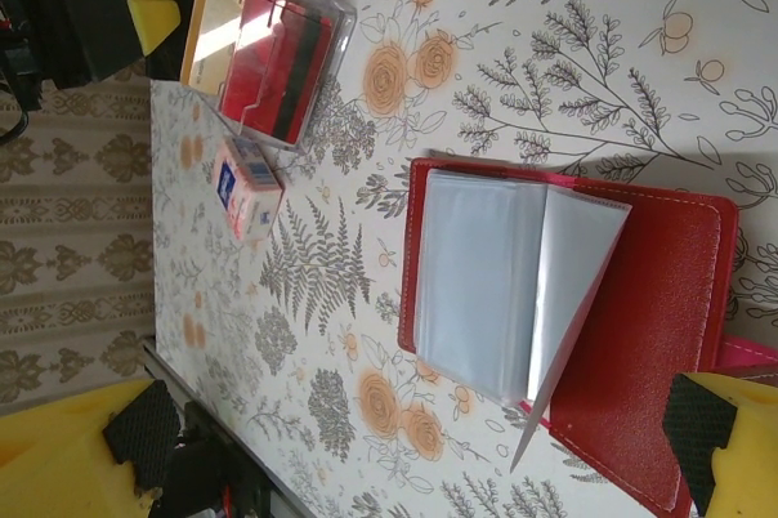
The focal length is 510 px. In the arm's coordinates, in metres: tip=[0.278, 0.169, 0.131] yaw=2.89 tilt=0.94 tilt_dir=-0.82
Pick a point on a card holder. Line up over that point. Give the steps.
Card holder: at (652, 324)
Spot straight below the gripper: (651, 321)
Error right in the picture ≈ 0.000 m
Error up in the picture ≈ -0.001 m
Picture right, in the arm's axes = (cos(yaw), sin(yaw)) = (cos(2.89), sin(2.89)) = (-0.969, 0.249)
Picture up, in the arm's axes = (-sin(yaw), cos(yaw)) = (-0.249, -0.969)
Move = error right × picture right + error up × picture up = 0.000 × (-0.969, 0.249) + (-0.001) × (-0.249, -0.969) = (0.000, 0.001) m
New position = tip + move = (0.278, 0.169) + (0.000, 0.001) = (0.278, 0.170) m
Length of the move = √(0.000² + 0.001²) = 0.001 m
Lined up before moving (within 0.02 m)? 0.001 < 0.02, so yes
